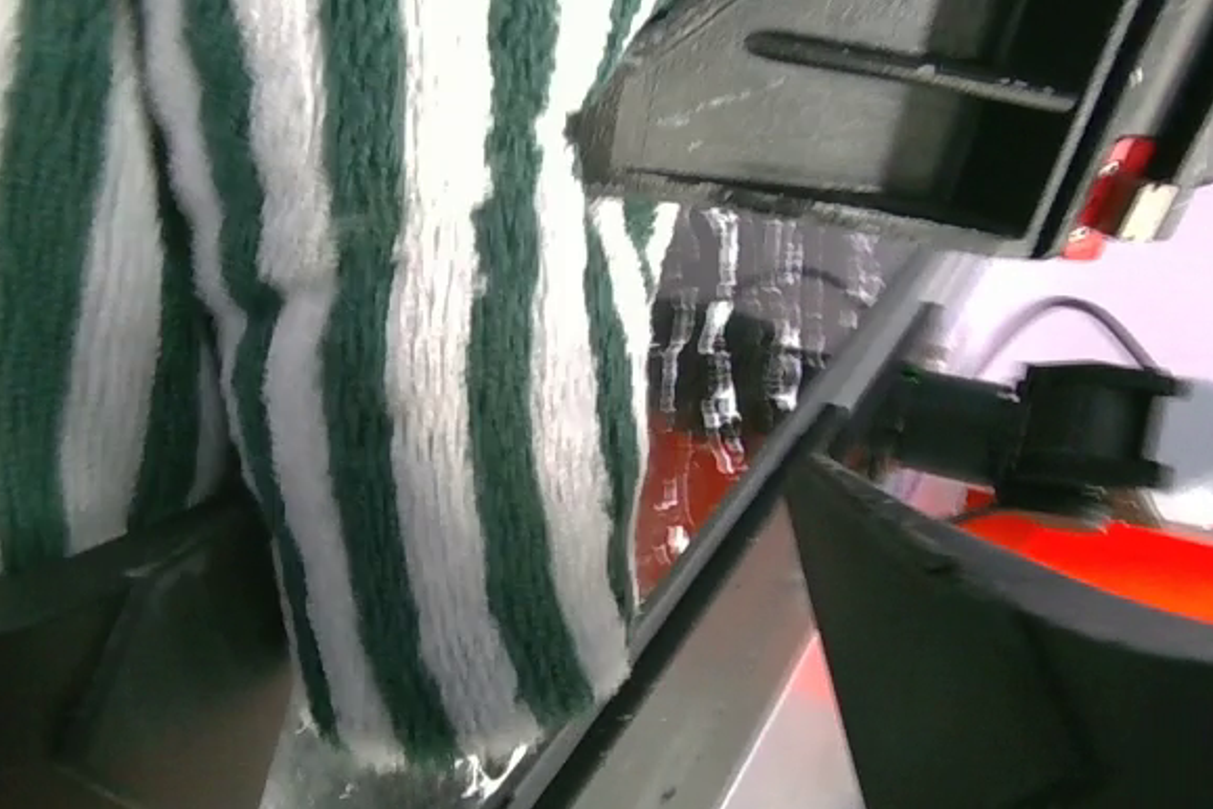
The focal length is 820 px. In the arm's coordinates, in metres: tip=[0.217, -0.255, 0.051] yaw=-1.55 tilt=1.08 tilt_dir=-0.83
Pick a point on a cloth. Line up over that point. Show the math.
Cloth: at (237, 160)
Where the gripper would land: (375, 422)
Offset right in the image ≈ -0.062 m
Offset up in the image ≈ 0.055 m
Image right, in the arm's axes = (cos(yaw), sin(yaw)) = (cos(-1.55), sin(-1.55)) = (0.021, -1.000)
Image up, in the arm's axes = (-sin(yaw), cos(yaw)) = (1.000, 0.021)
Move = offset right × image right + offset up × image up = -0.062 × (0.021, -1.000) + 0.055 × (1.000, 0.021) = (0.054, 0.063) m
Target = tip + move = (0.217, -0.255) + (0.054, 0.063) = (0.271, -0.192) m
Distance to move = √(0.054² + 0.063²) = 0.083 m
Already lined up (within 0.02 m)? 0.083 ≥ 0.02, so no
